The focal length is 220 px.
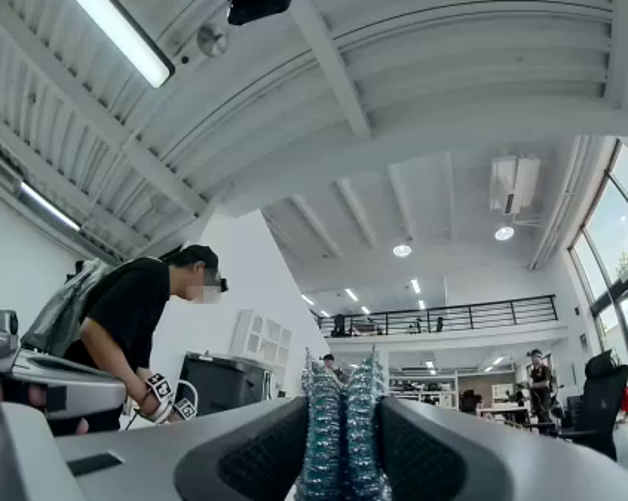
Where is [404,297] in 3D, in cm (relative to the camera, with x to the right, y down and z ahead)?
(273.7, 137.8, 628.7)

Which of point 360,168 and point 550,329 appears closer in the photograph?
point 360,168

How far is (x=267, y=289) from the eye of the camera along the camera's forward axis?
3.512 metres

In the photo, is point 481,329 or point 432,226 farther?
point 432,226

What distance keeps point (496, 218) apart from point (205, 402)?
663.4 cm

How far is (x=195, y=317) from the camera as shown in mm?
1657

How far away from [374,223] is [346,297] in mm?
2527

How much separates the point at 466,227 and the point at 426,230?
1102mm

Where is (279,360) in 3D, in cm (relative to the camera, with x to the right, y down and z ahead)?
(-56.2, 166.1, 315.2)

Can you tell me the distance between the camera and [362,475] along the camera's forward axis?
0.058m

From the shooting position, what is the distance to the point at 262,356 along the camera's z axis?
2869 millimetres

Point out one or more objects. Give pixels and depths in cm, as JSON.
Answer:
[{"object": "scrubber", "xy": [336, 455], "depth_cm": 6.6}]

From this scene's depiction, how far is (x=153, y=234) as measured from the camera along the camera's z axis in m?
2.935

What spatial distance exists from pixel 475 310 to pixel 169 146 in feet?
21.387

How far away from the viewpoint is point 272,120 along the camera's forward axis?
1.616 m

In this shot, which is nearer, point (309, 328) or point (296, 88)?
point (296, 88)

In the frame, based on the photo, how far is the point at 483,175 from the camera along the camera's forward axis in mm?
4061

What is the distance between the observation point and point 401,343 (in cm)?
515.0
